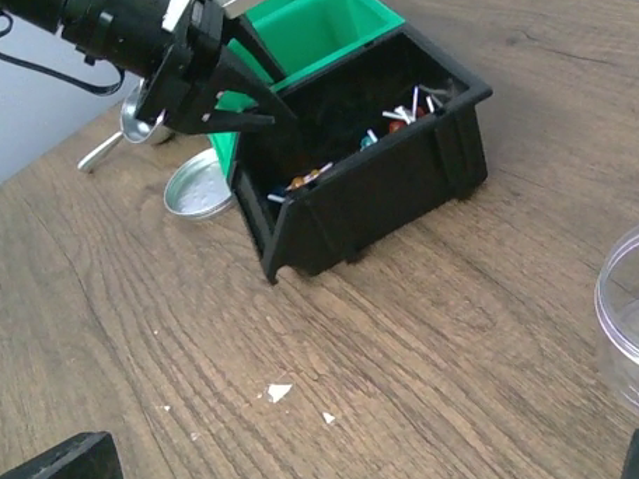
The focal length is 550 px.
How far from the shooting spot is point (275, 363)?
0.355m

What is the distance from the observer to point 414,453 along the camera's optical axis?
0.281 meters

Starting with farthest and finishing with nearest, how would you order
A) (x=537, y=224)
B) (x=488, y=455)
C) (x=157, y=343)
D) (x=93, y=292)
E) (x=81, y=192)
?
1. (x=81, y=192)
2. (x=93, y=292)
3. (x=157, y=343)
4. (x=537, y=224)
5. (x=488, y=455)

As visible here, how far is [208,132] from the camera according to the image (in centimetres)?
38.8

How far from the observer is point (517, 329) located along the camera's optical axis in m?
0.305

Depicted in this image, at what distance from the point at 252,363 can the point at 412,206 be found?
0.152 metres

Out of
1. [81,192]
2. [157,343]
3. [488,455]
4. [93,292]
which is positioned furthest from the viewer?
[81,192]

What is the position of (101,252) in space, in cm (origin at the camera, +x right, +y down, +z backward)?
(-19.5, 1.3, -50.7)

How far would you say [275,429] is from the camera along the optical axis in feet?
1.060

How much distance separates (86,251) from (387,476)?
14.25 inches

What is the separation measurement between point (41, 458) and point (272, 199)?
358 mm

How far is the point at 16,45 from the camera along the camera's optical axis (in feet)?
2.206

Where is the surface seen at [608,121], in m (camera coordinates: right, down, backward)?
(0.209, -0.086, -0.383)

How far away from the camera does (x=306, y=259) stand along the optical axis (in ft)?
1.231

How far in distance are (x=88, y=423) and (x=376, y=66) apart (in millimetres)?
329

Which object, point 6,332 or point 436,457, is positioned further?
point 6,332

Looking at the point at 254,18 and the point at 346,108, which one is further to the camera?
the point at 254,18

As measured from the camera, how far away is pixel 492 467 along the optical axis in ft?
0.858

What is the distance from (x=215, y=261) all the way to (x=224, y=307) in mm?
51

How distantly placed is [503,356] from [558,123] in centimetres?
19.8

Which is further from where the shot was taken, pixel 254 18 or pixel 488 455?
pixel 254 18

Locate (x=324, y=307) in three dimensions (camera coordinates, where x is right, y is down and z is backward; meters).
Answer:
(0.004, 0.046, -0.369)

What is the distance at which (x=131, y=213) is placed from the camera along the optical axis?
53.1cm
